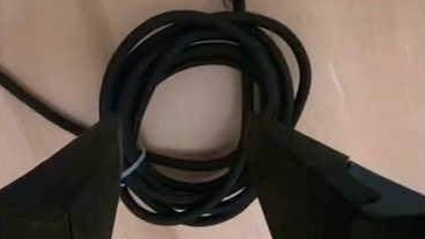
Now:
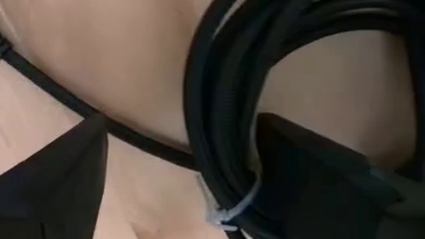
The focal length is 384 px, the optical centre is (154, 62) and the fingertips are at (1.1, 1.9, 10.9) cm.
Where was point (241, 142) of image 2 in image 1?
[134, 130]
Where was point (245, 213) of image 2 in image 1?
[132, 176]
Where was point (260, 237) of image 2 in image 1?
[141, 192]
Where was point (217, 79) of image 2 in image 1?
[123, 88]
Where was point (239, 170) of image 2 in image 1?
[132, 148]
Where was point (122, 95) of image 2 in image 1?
[55, 90]
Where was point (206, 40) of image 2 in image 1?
[118, 62]
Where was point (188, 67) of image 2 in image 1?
[104, 79]
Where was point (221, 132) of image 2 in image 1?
[123, 123]
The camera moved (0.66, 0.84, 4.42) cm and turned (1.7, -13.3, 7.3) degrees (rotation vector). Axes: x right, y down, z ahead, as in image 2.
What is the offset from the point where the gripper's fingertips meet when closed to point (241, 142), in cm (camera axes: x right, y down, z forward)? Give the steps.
Match in image 1: (134, 130)
Lens distortion: small
Without the rotation = (134, 130) rotated by (-1.7, 13.3, -7.3) degrees = (234, 139)
Disparity in x = 234 - 241 = -7 px, too small to triangulate
Depth ≈ 9.8 cm
Right of the camera = (x - centre x) × depth / focal length = (241 - 154) × 9.8 / 384 = 2.2 cm
Down from the camera = (y - centre y) × depth / focal length = (142 - 62) × 9.8 / 384 = 2.0 cm
Offset = (right, down, depth) - fingertips = (2.2, 2.0, 9.8) - (1.1, 1.9, 10.9) = (1.1, 0.1, -1.1) cm
If I closed now, would that point be between the fingertips? yes
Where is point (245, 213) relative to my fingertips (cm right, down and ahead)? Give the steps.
Match in image 1: (132, 176)
Lens distortion: small
Without the rotation = (132, 176) rotated by (-1.7, 13.3, -7.3) degrees = (238, 187)
Disparity in y = 187 - 213 = -26 px
Pixels from centre = 187 - 62 = 125 px
Depth = (focal length × move down - pixels from centre × move ahead) / disparity = (384 × 0.84 - 125 × 4.42) / (-26) = (322.56 - 552.5) / (-26) = -229.94 / (-26) = 8.8 cm
Right of the camera = (x - centre x) × depth / focal length = (245 - 154) × 8.8 / 384 = 2.1 cm
Down from the camera = (y - centre y) × depth / focal length = (213 - 62) × 8.8 / 384 = 3.5 cm
Offset = (right, down, depth) - fingertips = (2.1, 3.5, 8.8) - (1.1, 1.9, 10.9) = (1.0, 1.6, -2.1) cm
If I closed now, would that point be between the fingertips? maybe
